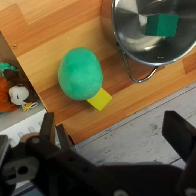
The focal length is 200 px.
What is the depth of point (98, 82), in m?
0.251
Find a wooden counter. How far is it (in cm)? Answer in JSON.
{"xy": [51, 35], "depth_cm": 27.5}
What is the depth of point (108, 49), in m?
0.295
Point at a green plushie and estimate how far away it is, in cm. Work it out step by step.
Position in the image: (80, 72)
Edge pixels: (75, 48), (84, 100)
Span in the image = √((84 - 75)² + (100 - 48)²) = 53 px
Actual span ≈ 6.6 cm
Depth = focal length × actual span / span in the image = 200 × 6.6 / 53 = 24.9 cm
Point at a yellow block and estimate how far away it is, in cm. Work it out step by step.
Position in the image: (100, 100)
Edge pixels: (92, 106), (106, 91)
Span in the image = √((106 - 92)² + (106 - 91)²) = 21 px
Actual span ≈ 2.9 cm
Depth = focal length × actual span / span in the image = 200 × 2.9 / 21 = 27.6 cm
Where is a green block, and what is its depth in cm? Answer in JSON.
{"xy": [161, 25], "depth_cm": 25.9}
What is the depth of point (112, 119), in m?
0.330
